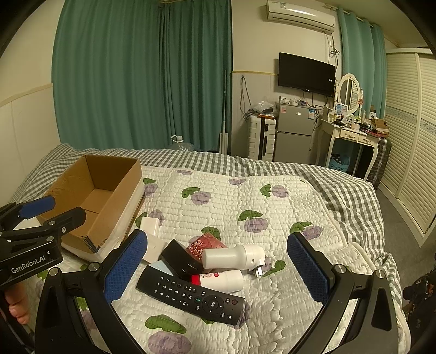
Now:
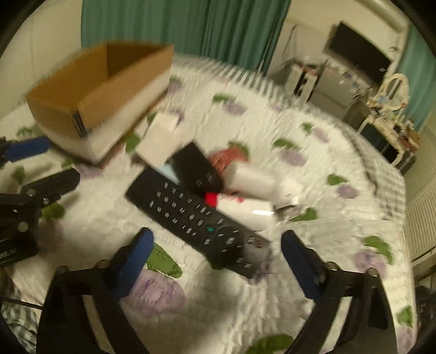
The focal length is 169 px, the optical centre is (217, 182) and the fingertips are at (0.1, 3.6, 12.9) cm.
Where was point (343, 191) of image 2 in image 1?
[308, 234]
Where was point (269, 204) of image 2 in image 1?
[240, 271]
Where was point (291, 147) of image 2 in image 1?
[254, 216]
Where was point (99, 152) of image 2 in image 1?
[105, 256]
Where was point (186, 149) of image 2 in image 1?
[170, 246]
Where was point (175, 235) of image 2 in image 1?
[176, 308]
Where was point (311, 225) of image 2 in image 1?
[278, 275]
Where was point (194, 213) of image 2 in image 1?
[184, 292]
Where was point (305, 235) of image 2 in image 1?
[274, 284]
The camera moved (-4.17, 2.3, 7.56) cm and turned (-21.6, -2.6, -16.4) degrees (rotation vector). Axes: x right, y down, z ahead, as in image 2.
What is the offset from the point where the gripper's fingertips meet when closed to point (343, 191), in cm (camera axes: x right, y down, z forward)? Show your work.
Match in image 1: (308, 234)
Lens distortion: too large to triangulate
Estimated depth ≈ 21.6 cm
Right of the camera ≈ 20.2 cm
Down from the camera ≈ 1.6 cm
From the fingertips = (right, down, depth) - fingertips = (20.2, 1.6, 21.6) - (0.1, 3.6, 12.9) = (20.1, -2.0, 8.7) cm
Between the fingers? no
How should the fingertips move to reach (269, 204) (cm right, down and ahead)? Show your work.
Match in image 1: (240, 271)
Lens distortion: too large to triangulate
Estimated depth ≈ 18.2 cm
Right of the camera ≈ 5.8 cm
Down from the camera ≈ 2.6 cm
From the fingertips = (right, down, depth) - fingertips = (5.8, 2.6, 18.2) - (0.1, 3.6, 12.9) = (5.7, -1.0, 5.3) cm
Between the fingers? no
